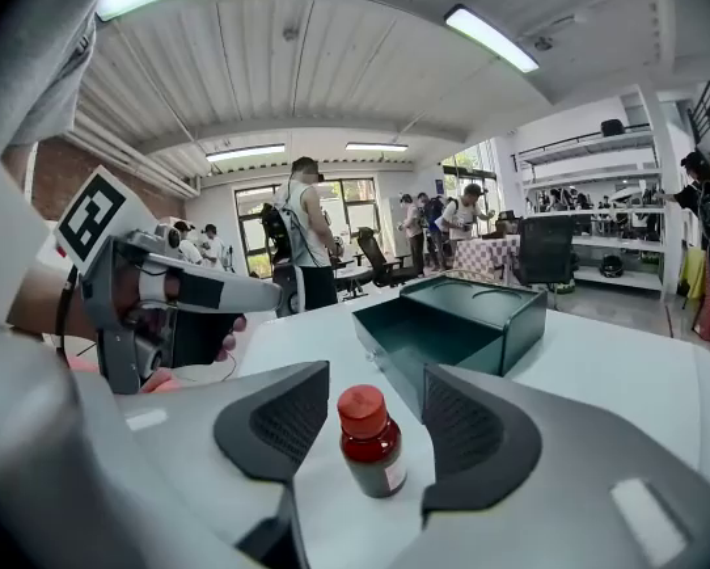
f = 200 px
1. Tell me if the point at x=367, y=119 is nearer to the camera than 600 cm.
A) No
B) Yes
B)
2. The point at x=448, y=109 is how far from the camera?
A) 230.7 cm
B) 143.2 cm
A)
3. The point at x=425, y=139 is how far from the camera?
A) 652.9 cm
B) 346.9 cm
B)
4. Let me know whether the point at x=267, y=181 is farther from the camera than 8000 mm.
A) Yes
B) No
B)
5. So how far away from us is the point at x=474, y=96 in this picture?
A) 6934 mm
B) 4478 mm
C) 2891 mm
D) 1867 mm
D)
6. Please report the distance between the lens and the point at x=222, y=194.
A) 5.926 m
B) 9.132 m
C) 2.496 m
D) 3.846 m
D)
